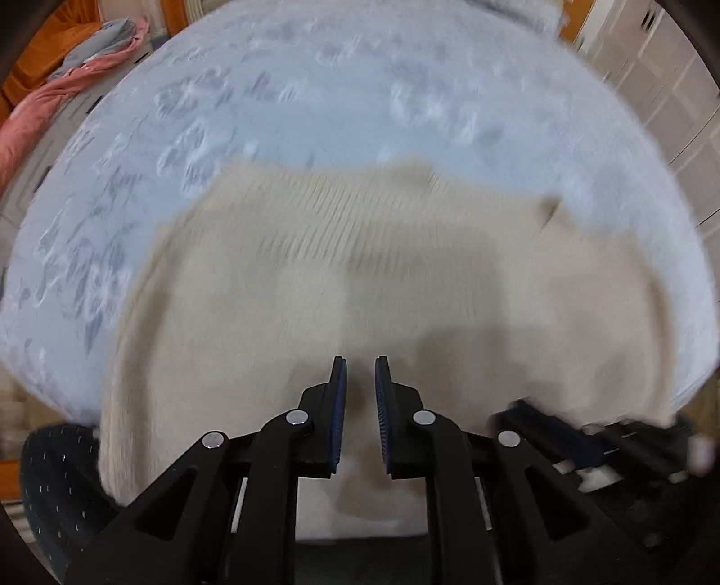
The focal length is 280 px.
extra camera distance the pale blue bed @ <315, 90> compared to the cream knit garment @ <382, 288> (cm):
10.6
extra camera distance point <529, 128> compared to point <357, 414> (cm):
15.0
extra camera distance point <435, 217> compared to point <338, 284> (cm):
4.2
extra camera distance point <589, 214> compared to point <260, 339> (cm):
8.2
depth to point <316, 245> (cm):
16.7
point <435, 217> → point <316, 245> length (cm):
9.5
